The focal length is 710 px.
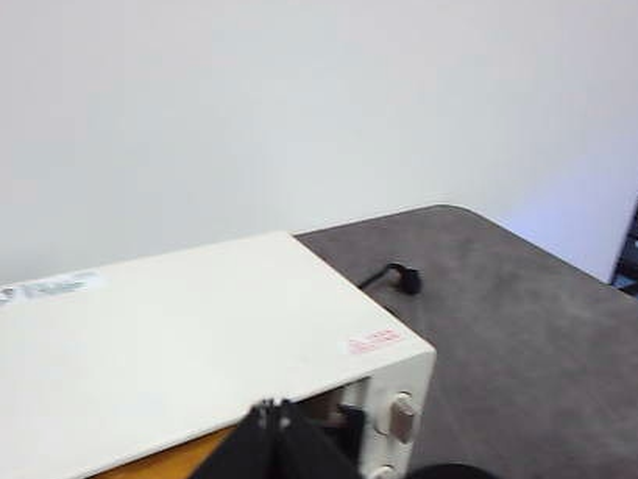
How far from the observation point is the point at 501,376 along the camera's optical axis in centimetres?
80.1

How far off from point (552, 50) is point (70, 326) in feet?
3.10

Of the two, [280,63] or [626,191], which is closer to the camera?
[280,63]

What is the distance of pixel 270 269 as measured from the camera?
1.900 ft

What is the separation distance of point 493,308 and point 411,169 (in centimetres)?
28.0

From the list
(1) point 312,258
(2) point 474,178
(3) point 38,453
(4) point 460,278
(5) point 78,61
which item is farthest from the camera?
(2) point 474,178

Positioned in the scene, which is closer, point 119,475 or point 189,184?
point 119,475

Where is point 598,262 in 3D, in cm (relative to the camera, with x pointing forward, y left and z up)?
(158.5, -60.4, -5.3)

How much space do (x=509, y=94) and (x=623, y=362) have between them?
48.3 cm

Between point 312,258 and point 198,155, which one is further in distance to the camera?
point 198,155

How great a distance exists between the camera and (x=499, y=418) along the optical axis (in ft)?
2.42

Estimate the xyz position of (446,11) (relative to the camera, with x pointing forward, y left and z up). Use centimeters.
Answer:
(100.0, -17.3, 30.9)

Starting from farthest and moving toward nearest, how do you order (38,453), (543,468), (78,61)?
(78,61) > (543,468) > (38,453)

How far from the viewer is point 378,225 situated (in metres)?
1.10

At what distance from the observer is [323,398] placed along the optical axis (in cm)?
48.7

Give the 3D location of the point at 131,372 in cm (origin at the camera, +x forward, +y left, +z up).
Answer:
(44.1, 11.9, -8.5)

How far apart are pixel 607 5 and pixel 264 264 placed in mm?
880

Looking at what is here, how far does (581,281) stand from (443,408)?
15.51 inches

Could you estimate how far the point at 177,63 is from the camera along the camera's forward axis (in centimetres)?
80.6

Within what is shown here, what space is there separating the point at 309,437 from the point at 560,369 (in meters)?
0.78

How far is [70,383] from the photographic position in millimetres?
425

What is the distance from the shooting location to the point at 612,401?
0.79 m

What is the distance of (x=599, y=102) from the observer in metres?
1.31
